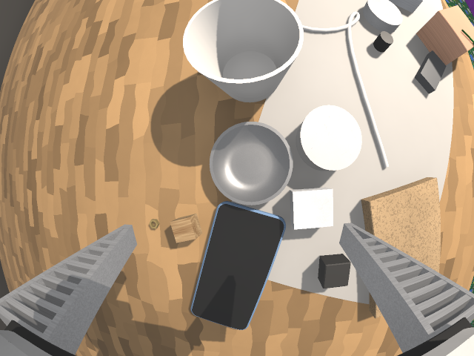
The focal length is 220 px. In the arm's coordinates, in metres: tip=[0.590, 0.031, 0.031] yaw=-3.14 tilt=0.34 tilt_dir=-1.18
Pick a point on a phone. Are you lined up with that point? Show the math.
Phone: pixel (236, 264)
Where the gripper would land: (252, 205)
Gap right in the image ≈ -0.016 m
Gap up in the image ≈ -0.060 m
Image right, in the arm's axes = (cos(yaw), sin(yaw)) = (cos(-3.14), sin(-3.14)) = (-1.000, -0.002)
Image up, in the arm's axes = (-sin(yaw), cos(yaw)) = (0.002, -1.000)
Move = gap right × image right + gap up × image up = -0.016 × (-1.000, -0.002) + (-0.060) × (0.002, -1.000) = (0.016, 0.060) m
Goal = tip + move = (0.590, 0.031) + (0.016, 0.060) = (0.606, 0.091) m
Length of the move = √(0.016² + 0.060²) = 0.062 m
Lined up (within 0.02 m)? 0.062 ≥ 0.02, so no
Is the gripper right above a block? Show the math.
Block: pixel (312, 208)
Where the gripper would land: (252, 205)
Gap right in the image ≈ 0.053 m
Gap up in the image ≈ 0.001 m
Image right, in the arm's axes = (cos(yaw), sin(yaw)) = (cos(-3.14), sin(-3.14)) = (-1.000, -0.002)
Image up, in the arm's axes = (-sin(yaw), cos(yaw)) = (0.002, -1.000)
Move = gap right × image right + gap up × image up = 0.053 × (-1.000, -0.002) + 0.001 × (0.002, -1.000) = (-0.053, -0.001) m
Goal = tip + move = (0.590, 0.031) + (-0.053, -0.001) = (0.537, 0.030) m
Length of the move = √((-0.053)² + (-0.001)²) = 0.053 m
Lined up (within 0.02 m)? 0.053 ≥ 0.02, so no
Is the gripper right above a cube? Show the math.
Cube: pixel (186, 228)
Where the gripper would land: (252, 205)
Gap right in the image ≈ -0.062 m
Gap up in the image ≈ -0.021 m
Image right, in the arm's axes = (cos(yaw), sin(yaw)) = (cos(-3.14), sin(-3.14)) = (-1.000, -0.002)
Image up, in the arm's axes = (-sin(yaw), cos(yaw)) = (0.002, -1.000)
Move = gap right × image right + gap up × image up = -0.062 × (-1.000, -0.002) + (-0.021) × (0.002, -1.000) = (0.062, 0.021) m
Goal = tip + move = (0.590, 0.031) + (0.062, 0.021) = (0.652, 0.052) m
Length of the move = √(0.062² + 0.021²) = 0.065 m
Lined up (within 0.02 m)? 0.065 ≥ 0.02, so no
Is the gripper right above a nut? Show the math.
Nut: pixel (152, 223)
Where the gripper would land: (252, 205)
Gap right in the image ≈ -0.111 m
Gap up in the image ≈ -0.024 m
Image right, in the arm's axes = (cos(yaw), sin(yaw)) = (cos(-3.14), sin(-3.14)) = (-1.000, -0.002)
Image up, in the arm's axes = (-sin(yaw), cos(yaw)) = (0.002, -1.000)
Move = gap right × image right + gap up × image up = -0.111 × (-1.000, -0.002) + (-0.024) × (0.002, -1.000) = (0.111, 0.024) m
Goal = tip + move = (0.590, 0.031) + (0.111, 0.024) = (0.701, 0.055) m
Length of the move = √(0.111² + 0.024²) = 0.114 m
Lined up (within 0.02 m)? 0.114 ≥ 0.02, so no
